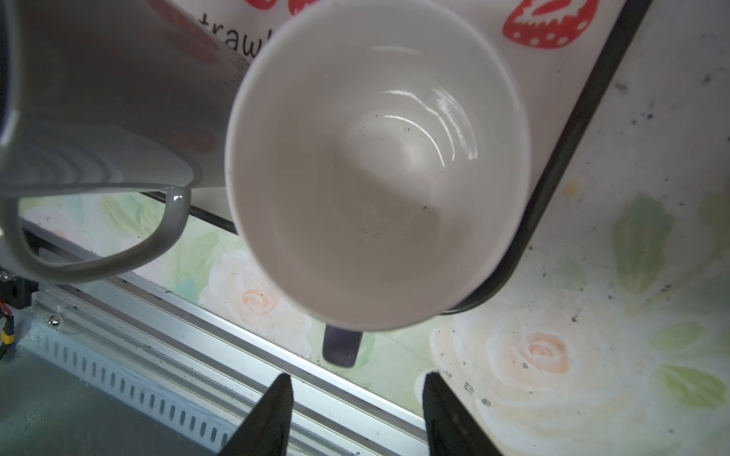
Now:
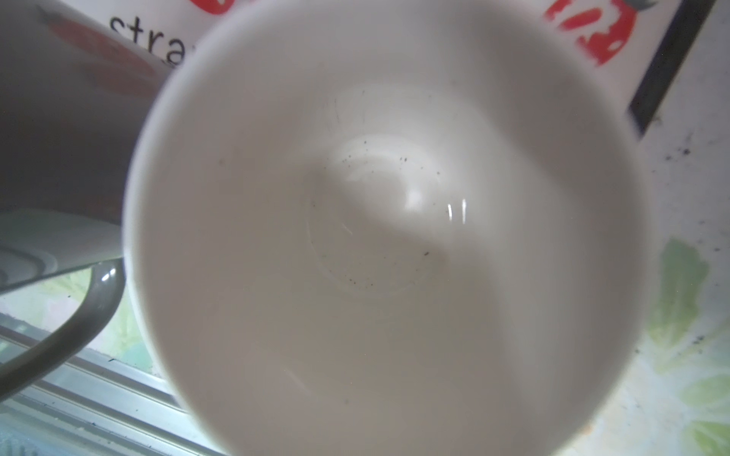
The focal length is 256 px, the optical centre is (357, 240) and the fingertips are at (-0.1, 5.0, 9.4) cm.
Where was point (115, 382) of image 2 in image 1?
[167, 311]
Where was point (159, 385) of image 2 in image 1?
[203, 316]
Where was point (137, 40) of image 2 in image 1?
[206, 28]
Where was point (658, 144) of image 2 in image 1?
[624, 109]
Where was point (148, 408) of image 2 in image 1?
[193, 335]
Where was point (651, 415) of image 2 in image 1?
[624, 358]
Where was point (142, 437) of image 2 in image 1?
[187, 360]
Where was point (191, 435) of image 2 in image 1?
[224, 359]
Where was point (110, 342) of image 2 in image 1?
[166, 276]
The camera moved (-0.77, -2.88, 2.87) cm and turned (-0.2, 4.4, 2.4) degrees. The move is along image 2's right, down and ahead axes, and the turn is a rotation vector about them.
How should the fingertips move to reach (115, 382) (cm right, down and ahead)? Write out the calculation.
In image 1: (167, 311)
Lens distortion: small
Corrected for the turn = (167, 311) rotated by (0.2, -4.4, -2.4) degrees = (138, 323)
Parallax in y = 323 - 382 = -59 px
Pixels from centre = 323 - 240 = 83 px
Depth = (focal length * move down - pixels from centre * move ahead) / parallax = (256 * (-2.88) - 83 * 2.87) / (-59) = (-737.28 - 238.21) / (-59) = -975.49 / (-59) = 16.5 cm
Right of the camera: about -15.7 cm
Down from the camera: about 8.5 cm
From the fingertips = (right, down, depth) - fingertips = (-15.7, 8.5, 16.5) - (-0.1, 5.0, 9.4) = (-15.6, 3.5, 7.1) cm
Between the fingers? no
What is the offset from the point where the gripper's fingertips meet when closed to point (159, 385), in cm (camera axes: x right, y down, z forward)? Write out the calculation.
In image 1: (203, 316)
Lens distortion: small
Corrected for the turn = (203, 316) rotated by (0.2, -4.4, -2.4) degrees = (179, 326)
Parallax in y = 326 - 385 = -59 px
Pixels from centre = 326 - 240 = 86 px
Depth = (focal length * move down - pixels from centre * move ahead) / parallax = (256 * (-2.88) - 86 * 2.87) / (-59) = (-737.28 - 246.82) / (-59) = -984.1 / (-59) = 16.7 cm
Right of the camera: about -13.0 cm
Down from the camera: about 8.8 cm
From the fingertips = (right, down, depth) - fingertips = (-13.0, 8.8, 16.7) - (-0.1, 5.0, 9.4) = (-12.9, 3.8, 7.3) cm
Between the fingers? no
